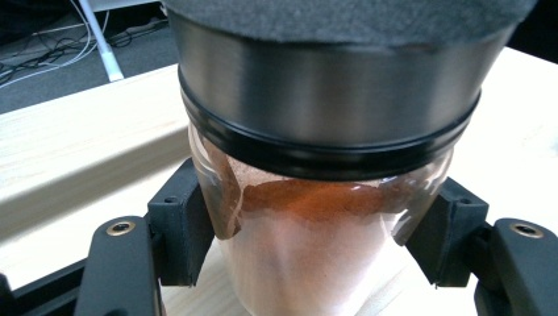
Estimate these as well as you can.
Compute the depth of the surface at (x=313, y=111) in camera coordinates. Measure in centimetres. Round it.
5 centimetres.

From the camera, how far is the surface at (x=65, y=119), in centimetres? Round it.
28 centimetres.

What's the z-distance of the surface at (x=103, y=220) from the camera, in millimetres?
191 millimetres.

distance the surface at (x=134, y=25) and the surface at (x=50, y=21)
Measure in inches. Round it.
18 inches.

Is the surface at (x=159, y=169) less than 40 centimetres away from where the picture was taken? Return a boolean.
True

